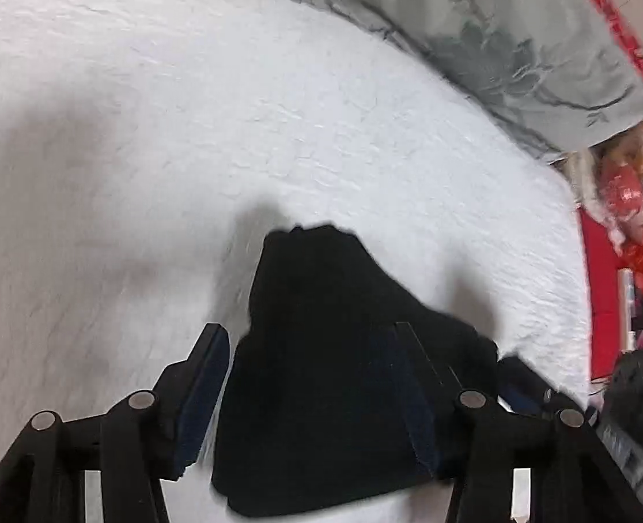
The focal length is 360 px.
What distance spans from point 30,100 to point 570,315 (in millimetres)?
675

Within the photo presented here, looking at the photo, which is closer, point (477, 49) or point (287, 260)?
point (287, 260)

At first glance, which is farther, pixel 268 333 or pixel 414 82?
pixel 414 82

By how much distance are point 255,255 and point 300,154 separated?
85 millimetres

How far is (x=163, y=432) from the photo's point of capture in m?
0.067

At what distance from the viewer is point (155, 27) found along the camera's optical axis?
210mm

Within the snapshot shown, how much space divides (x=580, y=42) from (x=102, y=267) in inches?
21.73

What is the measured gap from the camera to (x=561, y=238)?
490mm

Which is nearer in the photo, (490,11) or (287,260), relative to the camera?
(287,260)

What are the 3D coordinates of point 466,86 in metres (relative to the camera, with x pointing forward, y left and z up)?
(0.428, -0.209, 0.244)

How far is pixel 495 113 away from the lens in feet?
1.509

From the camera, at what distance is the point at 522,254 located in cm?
39.9

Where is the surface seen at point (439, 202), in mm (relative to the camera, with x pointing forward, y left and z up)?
(322, -112, 55)

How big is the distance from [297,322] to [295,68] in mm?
211

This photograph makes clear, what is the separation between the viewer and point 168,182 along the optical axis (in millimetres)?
193

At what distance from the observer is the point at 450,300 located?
30.1 centimetres

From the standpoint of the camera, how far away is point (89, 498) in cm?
13.1

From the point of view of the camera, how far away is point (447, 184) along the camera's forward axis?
33.6 centimetres

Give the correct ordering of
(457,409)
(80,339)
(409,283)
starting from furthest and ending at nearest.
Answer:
(409,283)
(80,339)
(457,409)

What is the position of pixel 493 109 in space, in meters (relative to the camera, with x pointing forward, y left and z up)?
(0.453, -0.261, 0.223)

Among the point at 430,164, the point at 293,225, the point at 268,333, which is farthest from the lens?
the point at 430,164

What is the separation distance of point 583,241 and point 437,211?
55.0cm

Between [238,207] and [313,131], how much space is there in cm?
9.4
